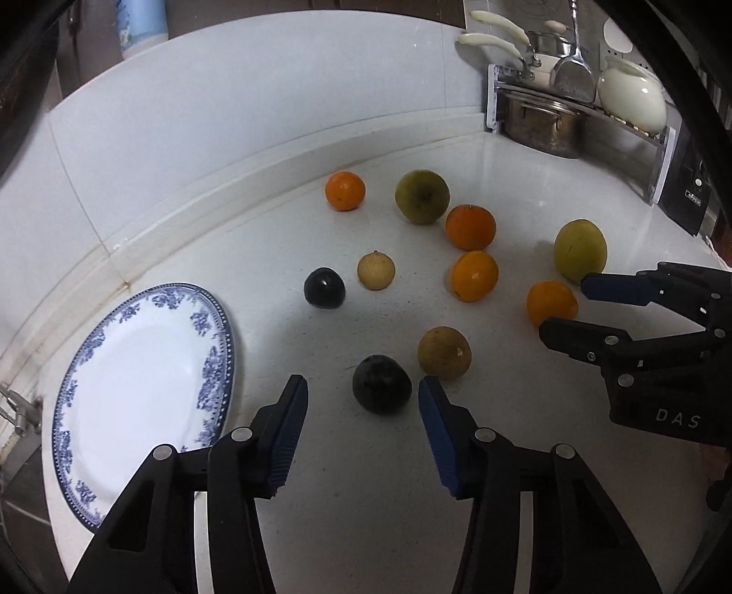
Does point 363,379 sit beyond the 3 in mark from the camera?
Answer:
yep
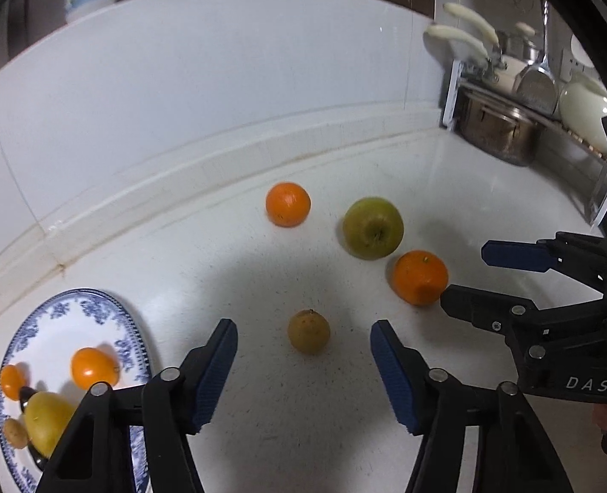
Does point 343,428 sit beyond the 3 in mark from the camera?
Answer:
yep
